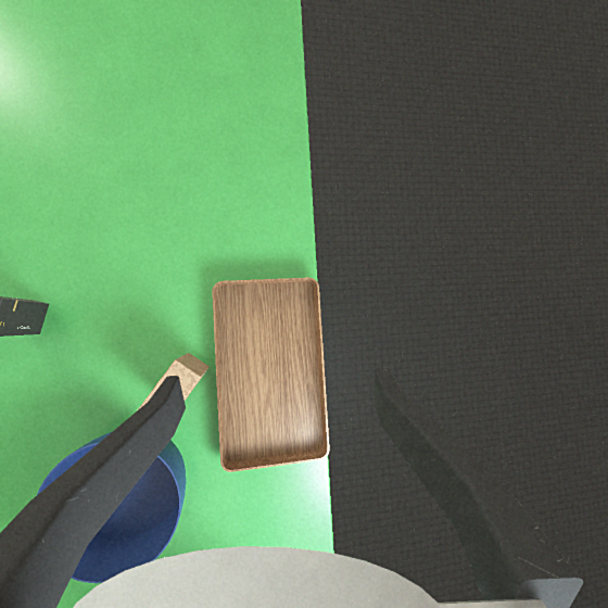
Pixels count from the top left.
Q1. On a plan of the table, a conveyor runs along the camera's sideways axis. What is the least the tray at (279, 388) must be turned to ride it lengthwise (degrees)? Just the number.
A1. 86

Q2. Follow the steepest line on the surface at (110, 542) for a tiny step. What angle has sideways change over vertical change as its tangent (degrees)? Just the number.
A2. 9

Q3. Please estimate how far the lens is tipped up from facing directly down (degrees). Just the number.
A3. 10

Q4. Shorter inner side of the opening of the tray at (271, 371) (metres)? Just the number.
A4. 0.146

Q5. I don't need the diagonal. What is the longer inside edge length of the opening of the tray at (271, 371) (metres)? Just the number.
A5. 0.256

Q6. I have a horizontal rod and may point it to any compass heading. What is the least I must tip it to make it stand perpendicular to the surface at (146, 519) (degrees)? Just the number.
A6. 90

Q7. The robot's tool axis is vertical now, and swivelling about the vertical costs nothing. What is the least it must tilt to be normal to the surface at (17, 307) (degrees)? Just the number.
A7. 90

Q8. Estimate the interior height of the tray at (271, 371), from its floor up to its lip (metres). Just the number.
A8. 0.029

